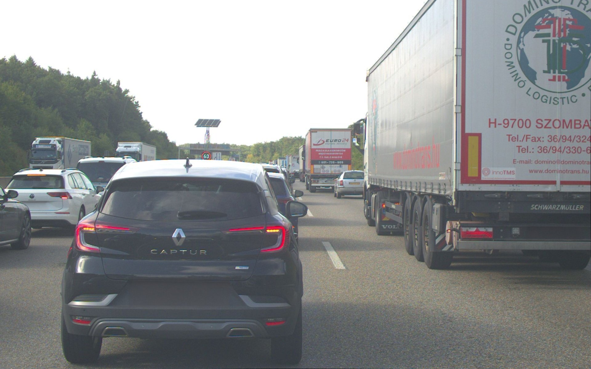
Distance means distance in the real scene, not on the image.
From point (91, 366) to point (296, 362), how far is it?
59.4 inches

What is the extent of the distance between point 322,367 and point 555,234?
5765mm

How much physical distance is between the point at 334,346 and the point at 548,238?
4.90 meters

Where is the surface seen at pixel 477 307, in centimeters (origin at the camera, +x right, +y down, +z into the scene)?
(203, 139, 1162)

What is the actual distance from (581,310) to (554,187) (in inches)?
72.5

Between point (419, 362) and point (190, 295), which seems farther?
point (419, 362)

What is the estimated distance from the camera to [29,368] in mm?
7913

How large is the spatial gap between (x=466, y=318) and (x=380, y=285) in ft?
9.51

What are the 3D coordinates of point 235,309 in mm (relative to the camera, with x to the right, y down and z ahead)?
(-397, 884, 7278)

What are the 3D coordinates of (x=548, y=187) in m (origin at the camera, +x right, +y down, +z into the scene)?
(3.06, 0.07, 12.63)

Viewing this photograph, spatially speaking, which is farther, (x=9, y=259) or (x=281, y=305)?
(x=9, y=259)

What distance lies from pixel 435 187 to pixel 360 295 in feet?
10.7

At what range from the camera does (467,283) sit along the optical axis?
13.5 m

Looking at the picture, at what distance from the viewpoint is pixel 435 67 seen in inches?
594

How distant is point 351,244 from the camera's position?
20.9 m

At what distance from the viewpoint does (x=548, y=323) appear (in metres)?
10.4

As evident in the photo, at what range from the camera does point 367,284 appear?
1369 centimetres

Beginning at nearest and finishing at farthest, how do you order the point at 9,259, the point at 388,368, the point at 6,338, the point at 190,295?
the point at 190,295
the point at 388,368
the point at 6,338
the point at 9,259

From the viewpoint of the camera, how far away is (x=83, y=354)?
7.51m

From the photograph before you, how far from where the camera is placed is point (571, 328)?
10.1 metres

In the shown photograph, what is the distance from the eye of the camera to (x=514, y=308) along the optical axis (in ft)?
37.6

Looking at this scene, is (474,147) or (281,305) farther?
(474,147)

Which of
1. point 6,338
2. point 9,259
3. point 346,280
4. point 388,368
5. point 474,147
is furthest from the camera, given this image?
point 9,259
